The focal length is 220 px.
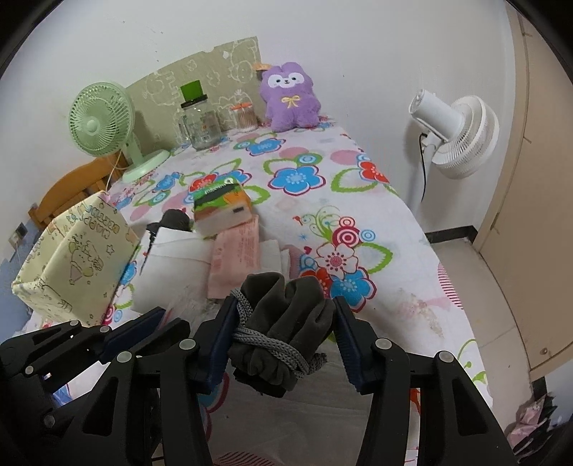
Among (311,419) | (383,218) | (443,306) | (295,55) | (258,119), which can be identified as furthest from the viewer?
(258,119)

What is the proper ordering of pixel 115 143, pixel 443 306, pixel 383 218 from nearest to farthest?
1. pixel 443 306
2. pixel 383 218
3. pixel 115 143

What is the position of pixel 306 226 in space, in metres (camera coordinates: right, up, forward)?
(0.023, 0.021, 0.232)

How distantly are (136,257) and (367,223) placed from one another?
293mm

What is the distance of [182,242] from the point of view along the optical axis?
0.192 metres

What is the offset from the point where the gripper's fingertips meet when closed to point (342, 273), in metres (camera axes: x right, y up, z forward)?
(0.048, 0.013, 0.054)

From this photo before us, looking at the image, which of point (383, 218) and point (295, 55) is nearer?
point (383, 218)

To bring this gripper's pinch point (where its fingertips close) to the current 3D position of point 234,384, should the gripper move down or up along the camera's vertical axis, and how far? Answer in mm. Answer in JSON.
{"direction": "down", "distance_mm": 61}

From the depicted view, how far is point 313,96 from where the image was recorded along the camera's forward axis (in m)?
0.456

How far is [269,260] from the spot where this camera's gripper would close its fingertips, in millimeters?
62

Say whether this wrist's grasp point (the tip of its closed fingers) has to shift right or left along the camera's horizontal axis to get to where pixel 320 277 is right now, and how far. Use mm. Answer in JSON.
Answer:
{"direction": "right", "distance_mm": 29}

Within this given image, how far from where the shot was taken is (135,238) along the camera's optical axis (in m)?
0.263

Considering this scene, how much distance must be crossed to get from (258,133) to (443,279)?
51.2 centimetres

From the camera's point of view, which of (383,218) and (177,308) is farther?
(383,218)

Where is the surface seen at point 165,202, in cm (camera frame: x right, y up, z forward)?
(-20.8, 7.6, 34.2)

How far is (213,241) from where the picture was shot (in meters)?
0.200

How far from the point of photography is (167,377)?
5.5 cm

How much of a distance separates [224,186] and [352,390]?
0.218 metres

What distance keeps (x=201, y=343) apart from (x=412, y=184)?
92.0 cm

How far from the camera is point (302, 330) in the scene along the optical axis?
0.091 m

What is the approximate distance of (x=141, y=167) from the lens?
49.7cm

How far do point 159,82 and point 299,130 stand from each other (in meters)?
0.478

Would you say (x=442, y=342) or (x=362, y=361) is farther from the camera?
(x=442, y=342)

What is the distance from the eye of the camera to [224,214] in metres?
0.193

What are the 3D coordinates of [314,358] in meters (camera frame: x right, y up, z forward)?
(0.014, -0.052, 0.091)

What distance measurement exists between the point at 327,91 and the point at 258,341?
680 mm

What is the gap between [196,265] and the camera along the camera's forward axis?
0.595ft
